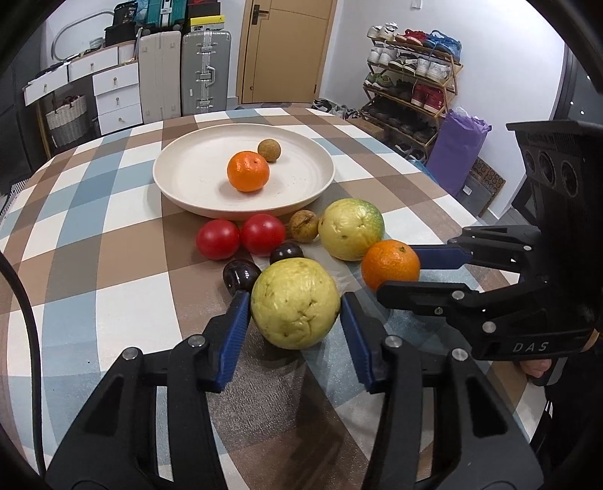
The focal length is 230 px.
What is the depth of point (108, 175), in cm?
22.5
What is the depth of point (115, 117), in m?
1.103
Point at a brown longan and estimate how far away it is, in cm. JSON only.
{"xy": [270, 151], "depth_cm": 25.8}
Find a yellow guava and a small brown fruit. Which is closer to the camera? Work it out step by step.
Yellow guava: pixel (295, 313), depth ≈ 9.9 cm
Small brown fruit: pixel (302, 225), depth ≈ 17.6 cm
Depths: 9.9 < 17.6
Answer: yellow guava
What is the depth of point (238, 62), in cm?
165.7
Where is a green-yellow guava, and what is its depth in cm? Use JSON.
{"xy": [350, 228], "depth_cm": 15.0}
